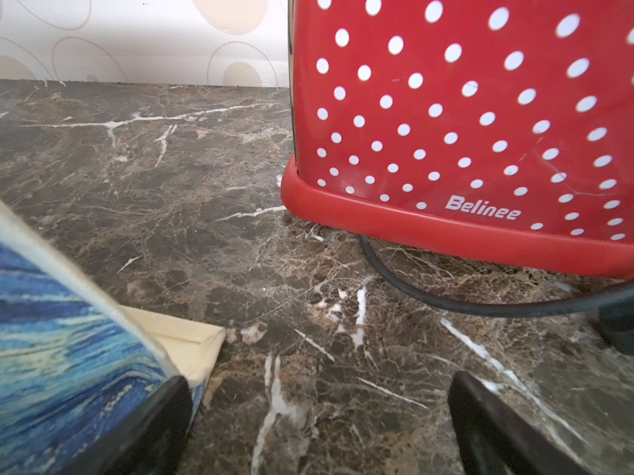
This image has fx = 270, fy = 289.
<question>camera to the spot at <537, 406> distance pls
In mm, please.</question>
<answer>Maybe 149 mm.</answer>
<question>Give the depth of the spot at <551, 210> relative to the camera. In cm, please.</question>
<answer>15.5 cm or so.</answer>
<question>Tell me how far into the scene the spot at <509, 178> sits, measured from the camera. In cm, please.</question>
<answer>Maybe 14.5 cm.</answer>
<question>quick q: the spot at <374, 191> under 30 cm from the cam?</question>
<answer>yes</answer>
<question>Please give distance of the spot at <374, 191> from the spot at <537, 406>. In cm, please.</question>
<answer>14.8 cm or so.</answer>
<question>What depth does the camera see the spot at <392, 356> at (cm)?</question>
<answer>I'd say 16.3 cm.</answer>
